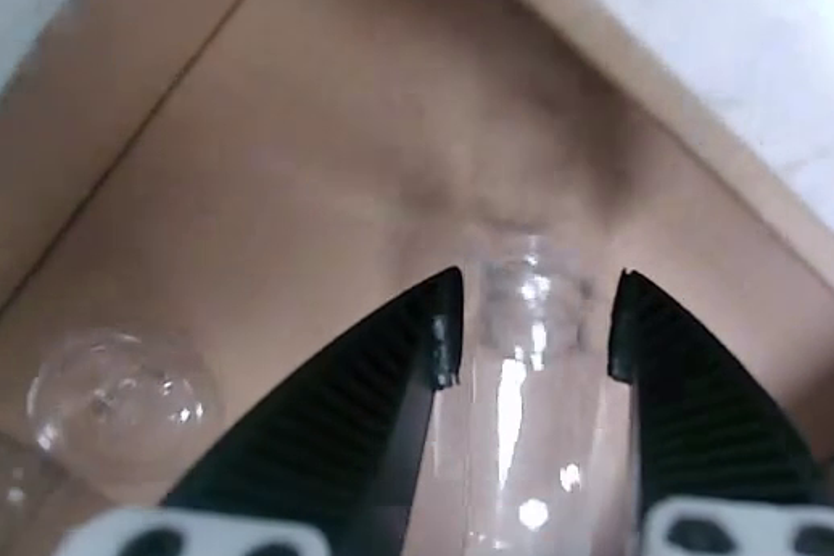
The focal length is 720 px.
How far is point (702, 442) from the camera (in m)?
0.094
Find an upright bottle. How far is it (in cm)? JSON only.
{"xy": [115, 392], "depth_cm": 15.6}
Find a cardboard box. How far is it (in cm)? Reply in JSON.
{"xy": [231, 62], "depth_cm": 13.5}
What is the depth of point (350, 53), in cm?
13.5
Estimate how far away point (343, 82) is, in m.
0.136
